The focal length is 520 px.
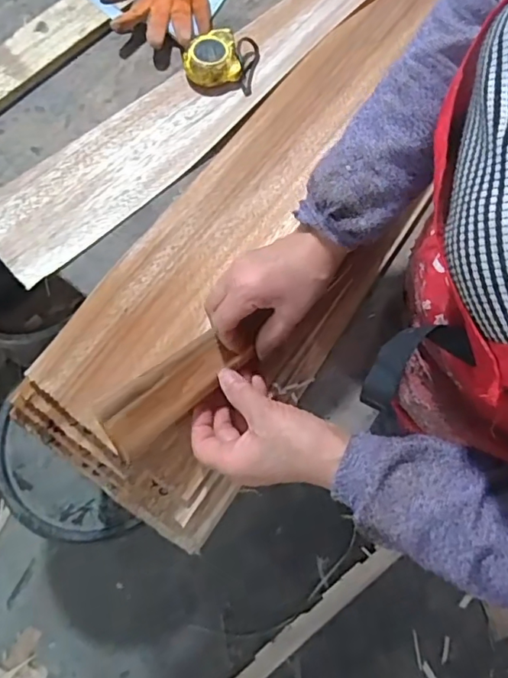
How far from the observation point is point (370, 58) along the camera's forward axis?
59.3 cm

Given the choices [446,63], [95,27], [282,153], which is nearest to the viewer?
[446,63]

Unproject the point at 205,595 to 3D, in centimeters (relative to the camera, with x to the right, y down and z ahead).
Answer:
(-10.5, 57.1, 132.6)

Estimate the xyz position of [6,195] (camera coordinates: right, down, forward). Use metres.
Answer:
(-0.282, -0.168, 0.589)

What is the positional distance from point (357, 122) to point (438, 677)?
4.300ft

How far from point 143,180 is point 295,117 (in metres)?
0.196

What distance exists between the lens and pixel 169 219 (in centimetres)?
54.4

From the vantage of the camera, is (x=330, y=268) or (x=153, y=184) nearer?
(x=330, y=268)

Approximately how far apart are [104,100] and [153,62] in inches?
3.33

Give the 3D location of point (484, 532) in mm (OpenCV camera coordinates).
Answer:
(152, 122, 358)

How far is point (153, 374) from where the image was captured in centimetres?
46.2

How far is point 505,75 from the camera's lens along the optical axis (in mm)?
248

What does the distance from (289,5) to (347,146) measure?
41.9 centimetres

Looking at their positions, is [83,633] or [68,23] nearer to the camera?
[68,23]

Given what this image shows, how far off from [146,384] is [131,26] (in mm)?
485

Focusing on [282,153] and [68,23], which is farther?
[68,23]

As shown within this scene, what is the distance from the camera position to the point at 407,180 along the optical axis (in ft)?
1.262

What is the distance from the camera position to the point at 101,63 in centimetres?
64.6

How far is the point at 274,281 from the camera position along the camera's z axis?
1.415 ft

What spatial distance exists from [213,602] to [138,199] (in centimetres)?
104.3

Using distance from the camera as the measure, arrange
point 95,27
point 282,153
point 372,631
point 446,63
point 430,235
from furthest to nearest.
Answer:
point 372,631
point 95,27
point 282,153
point 430,235
point 446,63

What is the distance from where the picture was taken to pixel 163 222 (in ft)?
1.781

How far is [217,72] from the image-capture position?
0.608 metres
